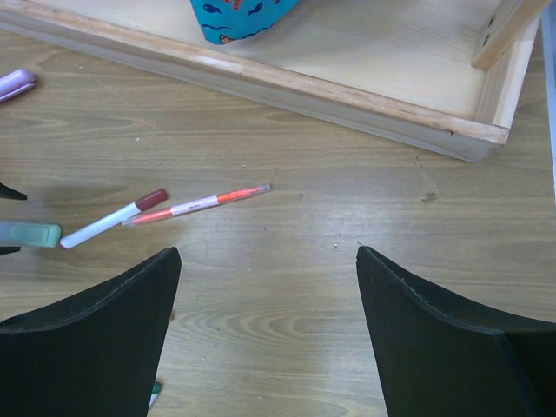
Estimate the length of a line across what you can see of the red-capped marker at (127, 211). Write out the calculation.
Physical span ≈ 12.1 cm
Opposite edges: (61, 246), (166, 192)
Span in pixels = √((166 - 61)² + (246 - 192)²) = 118 px
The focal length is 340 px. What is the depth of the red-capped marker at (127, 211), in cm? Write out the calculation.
Depth = focal length · physical span / span in pixels = 340 · 12.1 / 118 = 34.9 cm
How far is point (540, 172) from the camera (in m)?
0.330
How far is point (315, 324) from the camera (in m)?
0.326
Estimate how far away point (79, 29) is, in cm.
33.2
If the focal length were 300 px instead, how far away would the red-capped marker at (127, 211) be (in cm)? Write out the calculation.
Depth = focal length · physical span / span in pixels = 300 · 12.1 / 118 = 30.8 cm
